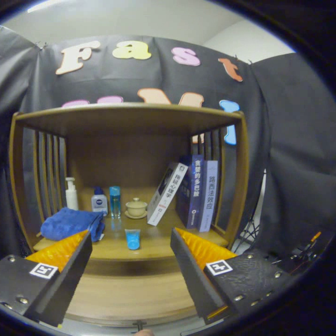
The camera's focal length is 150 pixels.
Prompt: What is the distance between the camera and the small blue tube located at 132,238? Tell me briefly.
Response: 34.7 centimetres or so.

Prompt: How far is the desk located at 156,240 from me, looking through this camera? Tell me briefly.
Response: Close to 39.3 centimetres.

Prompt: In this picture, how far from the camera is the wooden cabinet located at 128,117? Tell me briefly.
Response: Approximately 34.3 centimetres.

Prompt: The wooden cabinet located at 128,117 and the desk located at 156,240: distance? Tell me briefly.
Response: Somewhere around 38.8 centimetres.

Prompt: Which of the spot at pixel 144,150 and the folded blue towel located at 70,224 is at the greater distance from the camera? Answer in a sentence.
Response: It would be the spot at pixel 144,150.

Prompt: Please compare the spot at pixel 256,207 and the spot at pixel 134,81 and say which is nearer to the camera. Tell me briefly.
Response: The spot at pixel 134,81, I think.

